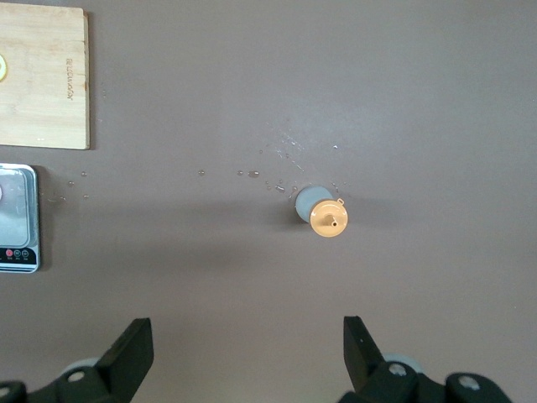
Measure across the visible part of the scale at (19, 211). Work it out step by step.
Actual span: about 20.2 cm
Edge pixels: (19, 164), (19, 272)
Span in the image = 272 - 164 = 108 px
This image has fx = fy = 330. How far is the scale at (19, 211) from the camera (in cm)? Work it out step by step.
Distance = focal length * actual span / span in the image = 330 * 20.2 / 108 = 61.7 cm
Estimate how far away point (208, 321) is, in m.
0.65
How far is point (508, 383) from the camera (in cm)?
66.6
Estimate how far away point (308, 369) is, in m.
0.66
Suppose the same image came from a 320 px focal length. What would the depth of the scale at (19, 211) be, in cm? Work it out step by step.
Distance = focal length * actual span / span in the image = 320 * 20.2 / 108 = 59.9 cm
